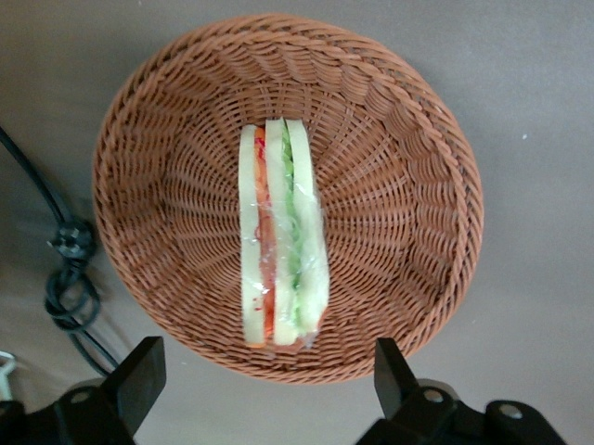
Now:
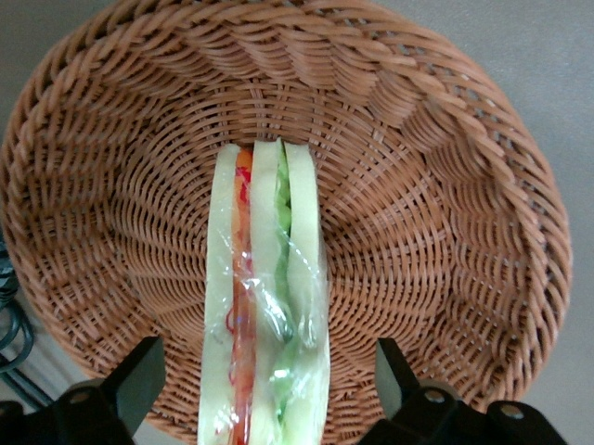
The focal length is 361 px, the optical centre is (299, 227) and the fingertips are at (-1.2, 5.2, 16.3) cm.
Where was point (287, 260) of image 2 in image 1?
[292, 193]
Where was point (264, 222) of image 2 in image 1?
[276, 170]
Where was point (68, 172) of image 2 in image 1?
[136, 157]
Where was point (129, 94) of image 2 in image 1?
[179, 97]
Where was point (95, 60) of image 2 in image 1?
[162, 75]
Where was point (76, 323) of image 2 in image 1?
[141, 273]
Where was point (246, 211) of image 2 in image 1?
[263, 165]
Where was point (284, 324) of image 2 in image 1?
[293, 231]
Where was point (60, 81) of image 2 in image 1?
[140, 90]
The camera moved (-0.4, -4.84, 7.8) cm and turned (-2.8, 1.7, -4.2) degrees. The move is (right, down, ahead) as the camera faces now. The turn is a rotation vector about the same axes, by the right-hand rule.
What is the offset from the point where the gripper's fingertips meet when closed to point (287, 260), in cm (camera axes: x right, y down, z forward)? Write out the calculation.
Match in image 1: (292, 193)
Lens distortion: small
With the camera's turn undone = (292, 193) rotated by (2.8, -1.7, 4.2) degrees = (284, 174)
Disparity in y = 174 - 260 = -86 px
Pixels from centre = 174 - 227 = -53 px
Depth = (focal length * move down - pixels from centre * move ahead) / disparity = (361 * (-4.84) - (-53) * 7.8) / (-86) = (-1747.24 - (-413.4)) / (-86) = -1333.84 / (-86) = 15.5 cm
Right of the camera = (x - centre x) * depth / focal length = (287 - 299) * 15.5 / 361 = -0.5 cm
Down from the camera = (y - centre y) * depth / focal length = (260 - 227) * 15.5 / 361 = 1.4 cm
Offset = (right, down, depth) - fingertips = (-0.5, 1.4, 15.5) - (-1.2, 5.2, 16.3) = (0.7, -3.8, -0.8) cm
Between the fingers? no
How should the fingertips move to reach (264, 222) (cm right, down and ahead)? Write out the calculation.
Match in image 1: (276, 170)
Lens distortion: small
With the camera's turn undone = (276, 170) rotated by (2.8, -1.7, 4.2) degrees = (270, 150)
Disparity in y = 150 - 222 = -72 px
Pixels from centre = 150 - 227 = -77 px
Depth = (focal length * move down - pixels from centre * move ahead) / disparity = (361 * (-4.84) - (-77) * 7.8) / (-72) = (-1747.24 - (-600.6)) / (-72) = -1146.64 / (-72) = 15.9 cm
Right of the camera = (x - centre x) * depth / focal length = (264 - 299) * 15.9 / 361 = -1.5 cm
Down from the camera = (y - centre y) * depth / focal length = (222 - 227) * 15.9 / 361 = -0.2 cm
Offset = (right, down, depth) - fingertips = (-1.5, -0.2, 15.9) - (-1.2, 5.2, 16.3) = (-0.3, -5.4, -0.4) cm
Between the fingers? no
